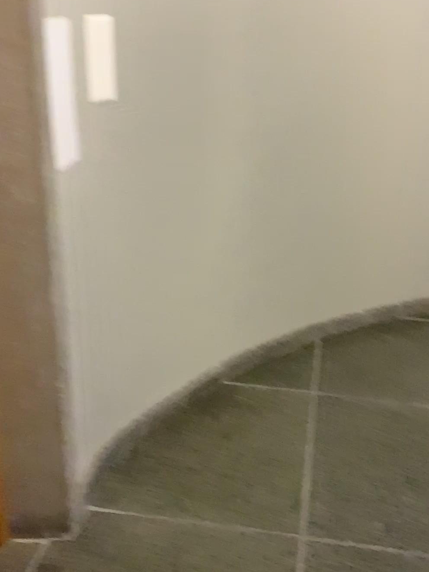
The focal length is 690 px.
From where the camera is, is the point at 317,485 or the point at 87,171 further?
the point at 317,485

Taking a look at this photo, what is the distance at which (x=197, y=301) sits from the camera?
95.0 inches

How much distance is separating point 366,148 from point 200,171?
85 centimetres

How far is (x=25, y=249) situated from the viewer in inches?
60.7

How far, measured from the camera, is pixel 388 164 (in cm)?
282

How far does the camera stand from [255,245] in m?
2.55

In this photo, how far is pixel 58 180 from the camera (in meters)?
1.69

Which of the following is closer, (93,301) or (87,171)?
(87,171)

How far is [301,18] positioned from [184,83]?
56 cm

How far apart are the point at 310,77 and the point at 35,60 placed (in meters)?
1.29

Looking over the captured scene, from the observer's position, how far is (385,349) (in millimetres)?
2848

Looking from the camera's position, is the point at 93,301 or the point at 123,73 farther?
the point at 93,301

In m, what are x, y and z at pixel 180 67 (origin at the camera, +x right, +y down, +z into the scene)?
(-0.10, -0.64, 2.02)

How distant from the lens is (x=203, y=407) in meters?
2.45

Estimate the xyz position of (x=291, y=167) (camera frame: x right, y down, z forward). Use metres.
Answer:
(0.29, -0.44, 2.54)

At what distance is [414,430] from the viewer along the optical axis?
234 centimetres

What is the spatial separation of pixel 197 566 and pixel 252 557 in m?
0.15

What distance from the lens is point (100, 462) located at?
2.14m

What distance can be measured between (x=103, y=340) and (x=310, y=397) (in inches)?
33.9

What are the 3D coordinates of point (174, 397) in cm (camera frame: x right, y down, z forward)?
(-14, 40, 246)

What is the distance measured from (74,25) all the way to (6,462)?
1.10 meters
